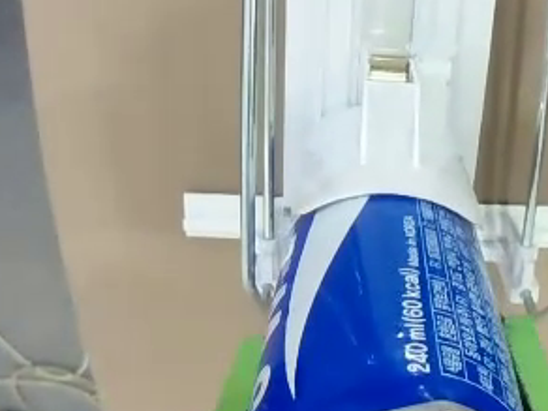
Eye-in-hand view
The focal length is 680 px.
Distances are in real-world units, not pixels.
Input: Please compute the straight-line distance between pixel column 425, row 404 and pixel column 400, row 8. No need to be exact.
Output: About 0.14 m.
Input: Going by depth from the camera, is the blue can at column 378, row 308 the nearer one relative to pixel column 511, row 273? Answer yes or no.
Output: Yes.
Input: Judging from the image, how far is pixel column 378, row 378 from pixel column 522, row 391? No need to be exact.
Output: About 0.03 m.
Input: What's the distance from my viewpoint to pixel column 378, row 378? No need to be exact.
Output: About 0.10 m.
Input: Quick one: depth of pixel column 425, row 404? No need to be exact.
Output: About 0.10 m.
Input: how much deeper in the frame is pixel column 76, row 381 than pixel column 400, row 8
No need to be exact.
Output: About 1.30 m.
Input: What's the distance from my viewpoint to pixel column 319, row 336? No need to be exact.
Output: About 0.12 m.
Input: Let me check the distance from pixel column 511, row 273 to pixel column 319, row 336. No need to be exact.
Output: About 0.14 m.
